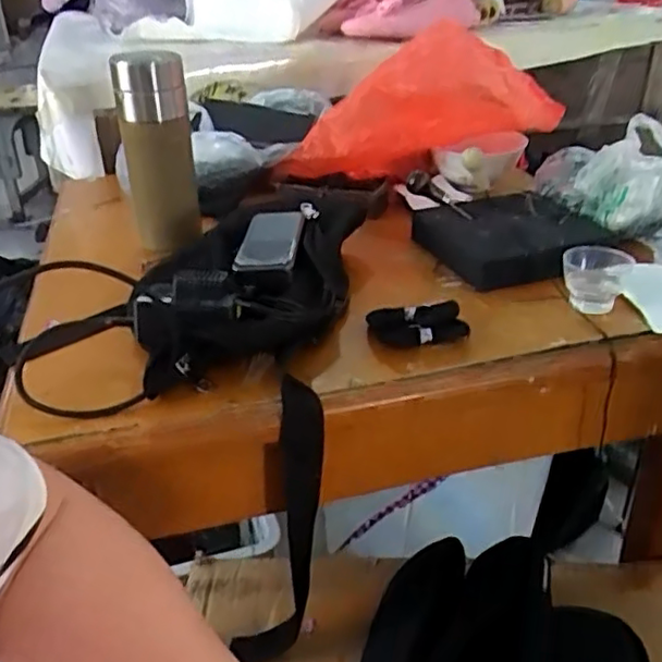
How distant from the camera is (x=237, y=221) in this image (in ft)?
2.169

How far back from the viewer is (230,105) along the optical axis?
93.5cm

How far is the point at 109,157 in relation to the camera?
94.6 centimetres

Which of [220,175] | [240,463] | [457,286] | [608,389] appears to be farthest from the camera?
[220,175]

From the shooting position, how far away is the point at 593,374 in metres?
0.538

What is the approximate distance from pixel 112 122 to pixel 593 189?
621mm

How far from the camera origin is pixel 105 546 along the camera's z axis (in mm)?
328

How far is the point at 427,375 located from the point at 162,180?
1.174ft

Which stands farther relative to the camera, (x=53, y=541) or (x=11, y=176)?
(x=11, y=176)

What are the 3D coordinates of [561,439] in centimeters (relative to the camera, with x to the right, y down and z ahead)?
(19.8, 9.3, 58.7)

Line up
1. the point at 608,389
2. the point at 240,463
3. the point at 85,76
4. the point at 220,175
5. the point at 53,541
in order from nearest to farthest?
1. the point at 53,541
2. the point at 240,463
3. the point at 608,389
4. the point at 220,175
5. the point at 85,76

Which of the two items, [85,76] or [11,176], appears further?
[11,176]

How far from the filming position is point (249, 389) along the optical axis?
1.650 ft

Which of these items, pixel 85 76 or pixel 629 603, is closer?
pixel 629 603

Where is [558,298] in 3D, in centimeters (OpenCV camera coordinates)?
(19.5, -2.8, 58.5)

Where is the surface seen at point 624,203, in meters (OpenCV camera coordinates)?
(0.293, -0.128, 0.681)

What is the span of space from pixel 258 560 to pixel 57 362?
32.7cm

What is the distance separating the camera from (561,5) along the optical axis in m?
1.222

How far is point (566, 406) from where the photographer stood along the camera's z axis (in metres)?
0.556

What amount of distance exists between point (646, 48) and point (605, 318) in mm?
815

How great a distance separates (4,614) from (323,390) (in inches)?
9.87

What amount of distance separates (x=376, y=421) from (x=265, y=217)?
244mm

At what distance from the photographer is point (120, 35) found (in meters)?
1.106
